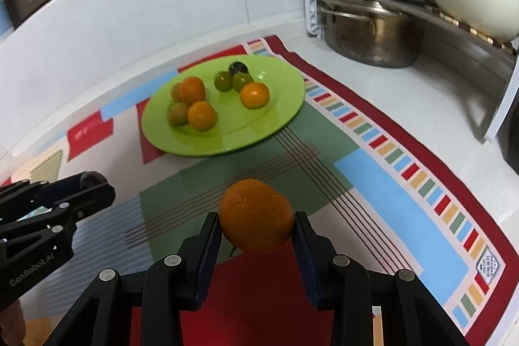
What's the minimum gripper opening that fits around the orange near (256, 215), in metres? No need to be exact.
Around 0.04 metres across.

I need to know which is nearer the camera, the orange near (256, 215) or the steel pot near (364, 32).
That's the orange.

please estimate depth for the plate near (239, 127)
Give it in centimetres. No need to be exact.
It's roughly 26 centimetres from the lens.

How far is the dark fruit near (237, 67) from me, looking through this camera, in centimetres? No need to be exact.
Roughly 31 centimetres.

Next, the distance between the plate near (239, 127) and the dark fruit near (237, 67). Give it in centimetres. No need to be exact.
Estimated: 11 centimetres.

